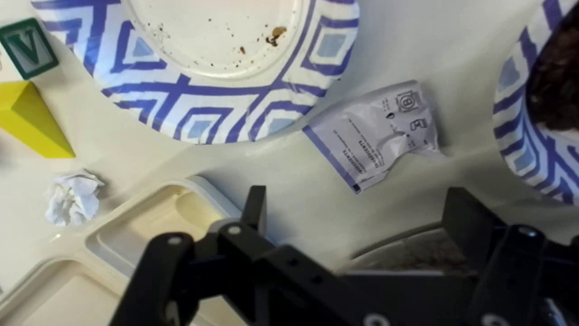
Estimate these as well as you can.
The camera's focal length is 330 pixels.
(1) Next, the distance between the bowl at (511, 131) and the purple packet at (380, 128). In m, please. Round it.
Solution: 0.07 m
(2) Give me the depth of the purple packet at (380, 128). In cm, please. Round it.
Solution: 21 cm
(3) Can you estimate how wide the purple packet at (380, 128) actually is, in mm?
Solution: 74 mm
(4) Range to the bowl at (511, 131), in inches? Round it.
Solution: 6 in
